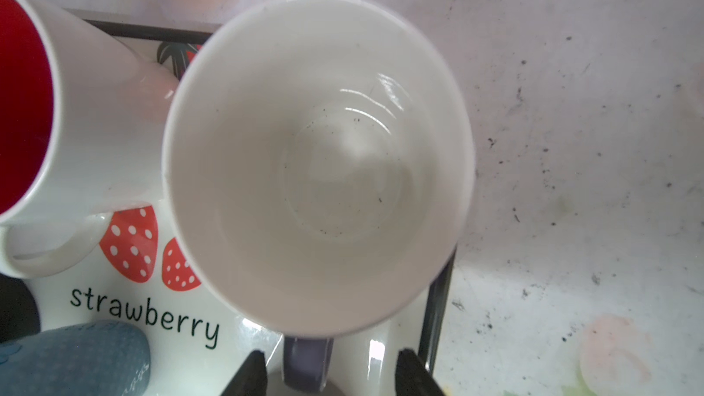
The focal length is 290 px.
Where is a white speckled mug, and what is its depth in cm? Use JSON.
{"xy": [320, 154], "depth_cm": 15.9}
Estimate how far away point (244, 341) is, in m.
0.18
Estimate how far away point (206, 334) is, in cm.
18.3
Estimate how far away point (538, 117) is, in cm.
15.2
